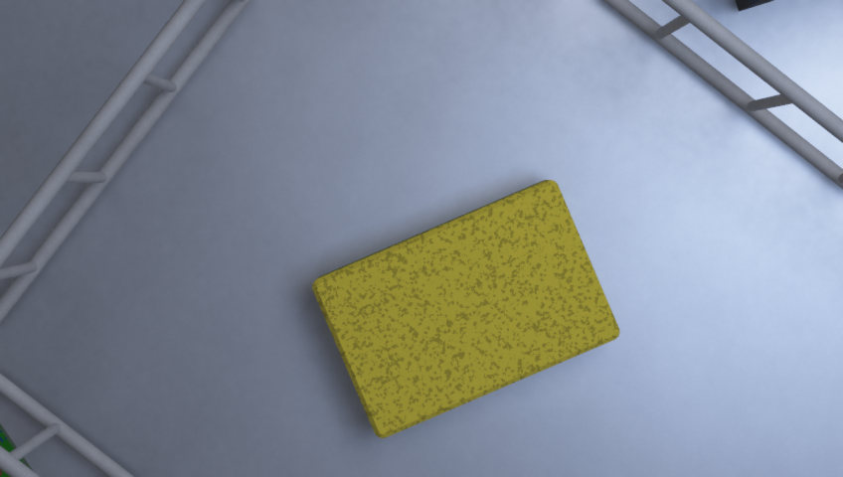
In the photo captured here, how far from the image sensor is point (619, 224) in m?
0.71

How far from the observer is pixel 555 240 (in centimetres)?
68.8

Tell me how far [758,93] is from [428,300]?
170 millimetres

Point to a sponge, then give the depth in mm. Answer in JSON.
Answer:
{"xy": [465, 308], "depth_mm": 689}

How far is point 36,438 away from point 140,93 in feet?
0.51

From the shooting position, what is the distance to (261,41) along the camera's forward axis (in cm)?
71.0

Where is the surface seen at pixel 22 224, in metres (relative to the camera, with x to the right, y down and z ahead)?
(-0.150, -0.005, 0.617)

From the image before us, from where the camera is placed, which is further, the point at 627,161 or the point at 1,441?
the point at 1,441

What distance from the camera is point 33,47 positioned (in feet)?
2.33

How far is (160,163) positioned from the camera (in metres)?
0.71

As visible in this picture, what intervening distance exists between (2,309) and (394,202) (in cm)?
17.5

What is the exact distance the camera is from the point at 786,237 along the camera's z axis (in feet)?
2.34

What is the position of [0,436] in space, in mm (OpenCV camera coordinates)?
(-410, 193, 1600)

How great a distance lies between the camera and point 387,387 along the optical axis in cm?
69.0

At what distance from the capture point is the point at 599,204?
2.338ft

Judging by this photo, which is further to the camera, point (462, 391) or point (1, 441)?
point (1, 441)

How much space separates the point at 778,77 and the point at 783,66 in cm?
9.9
